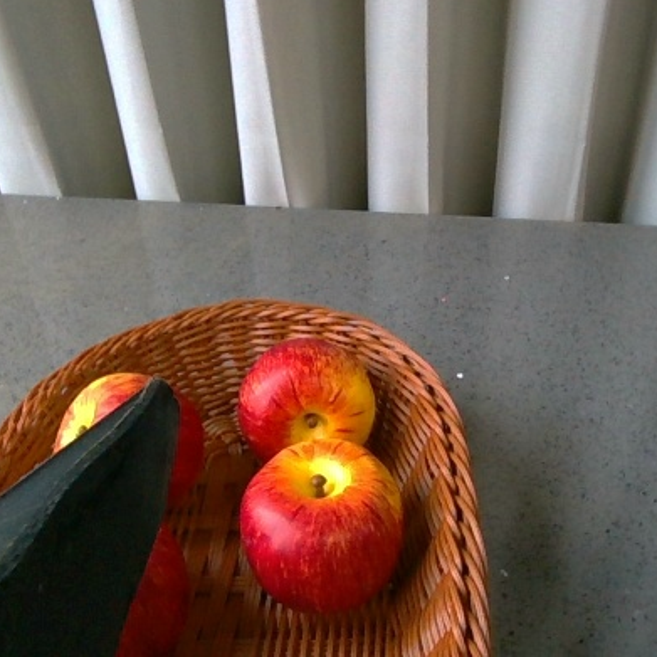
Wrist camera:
1. will need to grip the apple at [321, 506], how wide is it
Give it in millimetres.
69 millimeters.
